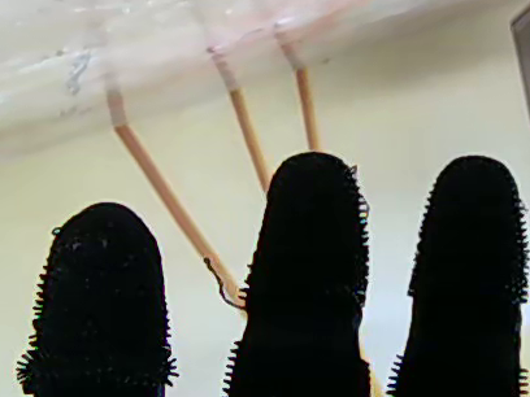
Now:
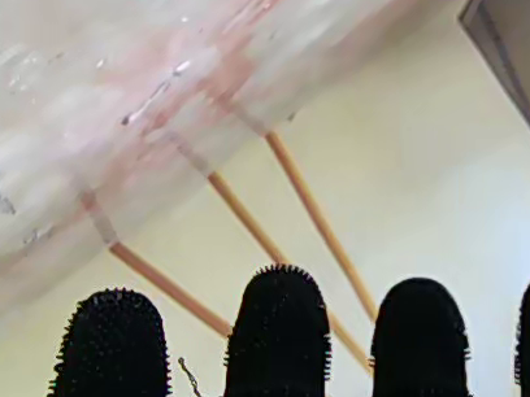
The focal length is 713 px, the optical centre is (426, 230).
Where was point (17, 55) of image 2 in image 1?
out of view
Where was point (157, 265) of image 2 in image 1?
[152, 153]
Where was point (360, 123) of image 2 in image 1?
[386, 87]
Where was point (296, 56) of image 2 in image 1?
[368, 22]
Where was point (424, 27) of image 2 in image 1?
[476, 17]
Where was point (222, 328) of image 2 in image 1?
[193, 235]
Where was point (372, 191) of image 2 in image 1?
[374, 154]
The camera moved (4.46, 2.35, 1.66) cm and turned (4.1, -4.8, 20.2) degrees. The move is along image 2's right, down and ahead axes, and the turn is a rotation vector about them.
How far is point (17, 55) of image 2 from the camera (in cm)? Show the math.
Match in image 1: out of view, so can't triangulate
Depth by eye ~ 20.3 cm
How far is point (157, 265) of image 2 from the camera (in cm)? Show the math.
Match in image 1: (152, 153)
Lens distortion: small
Without the rotation = (152, 153) rotated by (-4.1, 4.8, -20.2) degrees = (217, 291)
Parallax in x = 217 - 157 = 60 px
Pixels from centre = 217 - 426 = -209 px
Depth = (focal length * move right - pixels from centre * move ahead) / parallax = (713 * 4.46 - (-209) * 1.66) / 60 = (3179.98 - (-346.94)) / 60 = 3526.92 / 60 = 58.8 cm
